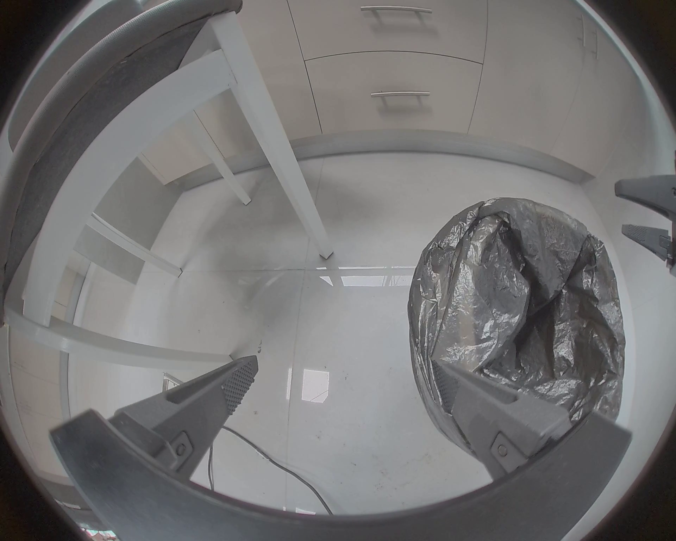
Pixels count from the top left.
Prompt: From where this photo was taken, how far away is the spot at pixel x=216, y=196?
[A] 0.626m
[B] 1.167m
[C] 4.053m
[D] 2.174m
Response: A

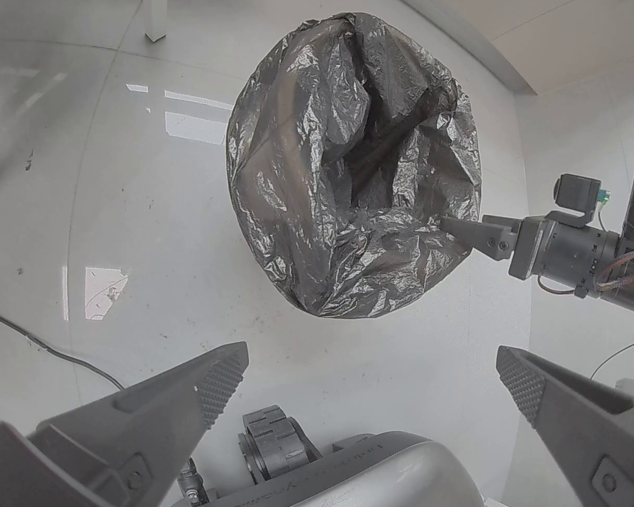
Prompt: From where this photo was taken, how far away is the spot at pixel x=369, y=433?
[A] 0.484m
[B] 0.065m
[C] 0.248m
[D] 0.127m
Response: A

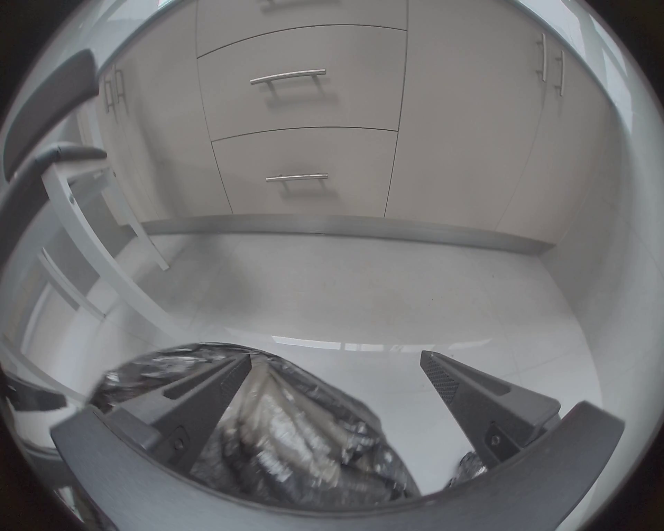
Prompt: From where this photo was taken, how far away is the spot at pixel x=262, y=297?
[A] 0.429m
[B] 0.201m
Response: A

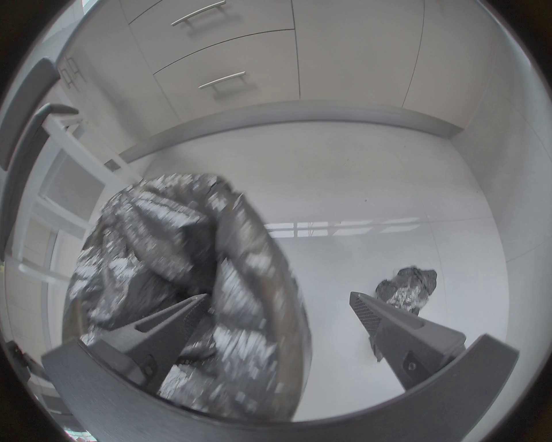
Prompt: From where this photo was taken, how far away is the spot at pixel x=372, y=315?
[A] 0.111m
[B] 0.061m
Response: B

